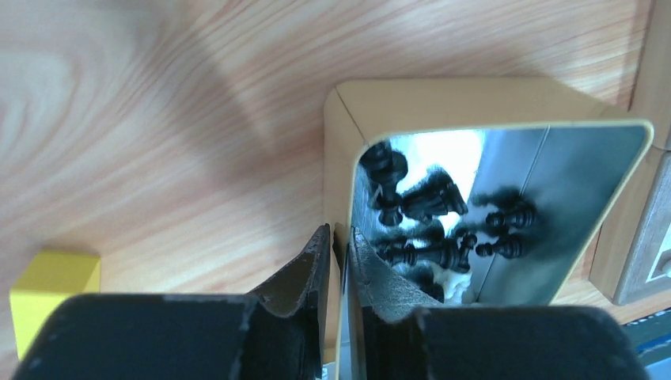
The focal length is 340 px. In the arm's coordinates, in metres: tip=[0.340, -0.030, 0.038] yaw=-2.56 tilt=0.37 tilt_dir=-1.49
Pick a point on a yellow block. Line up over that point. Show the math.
Yellow block: pixel (62, 275)
Where the gripper would land: (331, 210)
Gap right in the picture ≈ -0.122 m
Gap up in the picture ≈ -0.018 m
Picture right, in the arm's axes = (cos(yaw), sin(yaw)) = (cos(-2.56), sin(-2.56)) = (-0.836, -0.549)
Picture up, in the arm's axes = (-sin(yaw), cos(yaw)) = (0.549, -0.836)
Move = gap right · picture right + gap up · picture up = -0.122 · (-0.836, -0.549) + (-0.018) · (0.549, -0.836) = (0.092, 0.082) m
New position = tip + move = (0.340, -0.030) + (0.092, 0.082) = (0.432, 0.052) m
Length of the move = √(0.092² + 0.082²) = 0.123 m
Lined up before moving (within 0.02 m)? 0.123 ≥ 0.02, so no
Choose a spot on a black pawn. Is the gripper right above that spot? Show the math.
Black pawn: pixel (506, 247)
Where the gripper would land: (331, 210)
Gap right in the picture ≈ 0.097 m
Gap up in the picture ≈ -0.030 m
Picture right, in the arm's axes = (cos(yaw), sin(yaw)) = (cos(-2.56), sin(-2.56)) = (-0.836, -0.549)
Picture up, in the arm's axes = (-sin(yaw), cos(yaw)) = (0.549, -0.836)
Move = gap right · picture right + gap up · picture up = 0.097 · (-0.836, -0.549) + (-0.030) · (0.549, -0.836) = (-0.098, -0.028) m
New position = tip + move = (0.340, -0.030) + (-0.098, -0.028) = (0.242, -0.058) m
Length of the move = √((-0.098)² + (-0.028)²) = 0.102 m
Lined up (within 0.02 m)? 0.102 ≥ 0.02, so no
